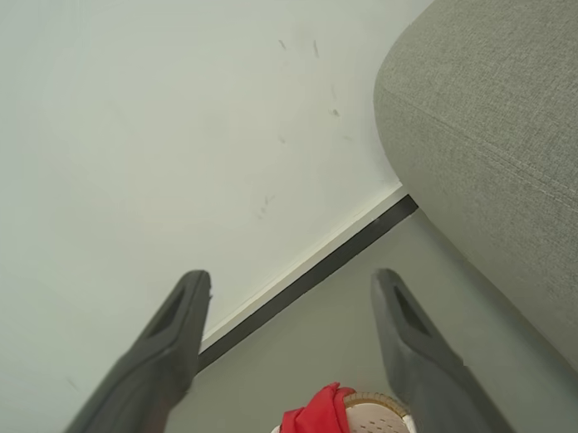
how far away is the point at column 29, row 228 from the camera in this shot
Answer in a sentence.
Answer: The depth is 26.1 inches.
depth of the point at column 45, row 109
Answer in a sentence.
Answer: It's about 23.1 inches away.
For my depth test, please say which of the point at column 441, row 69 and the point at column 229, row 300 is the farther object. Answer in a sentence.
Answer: It would be the point at column 229, row 300.
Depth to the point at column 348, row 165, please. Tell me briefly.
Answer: 27.4 inches.
